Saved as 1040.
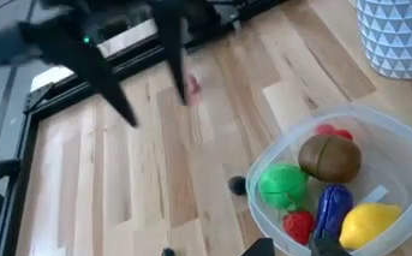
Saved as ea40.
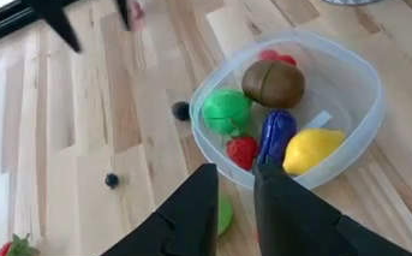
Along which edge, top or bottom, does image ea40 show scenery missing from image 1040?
Bottom.
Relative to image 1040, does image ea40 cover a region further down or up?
Down.
